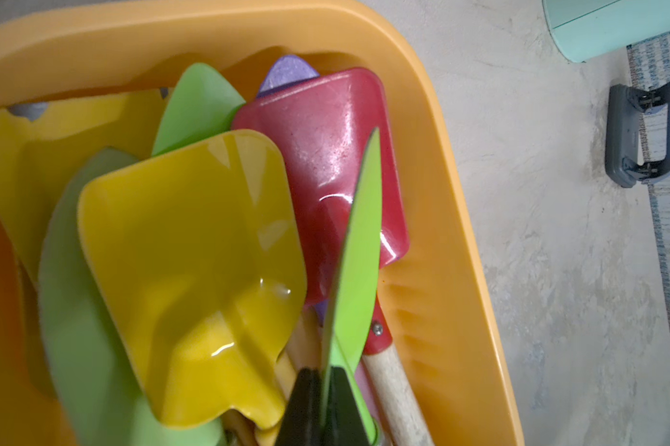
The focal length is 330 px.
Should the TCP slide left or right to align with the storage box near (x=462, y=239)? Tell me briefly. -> The storage box near (x=462, y=239) lies to the gripper's right.
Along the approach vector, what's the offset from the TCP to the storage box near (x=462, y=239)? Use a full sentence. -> Along the tool axis, the storage box near (x=462, y=239) sits beyond the tool tip by 2.2 in.
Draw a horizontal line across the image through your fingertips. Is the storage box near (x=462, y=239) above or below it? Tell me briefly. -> In the image, the storage box near (x=462, y=239) is above the fingertips.
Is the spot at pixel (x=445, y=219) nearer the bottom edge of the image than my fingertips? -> No.
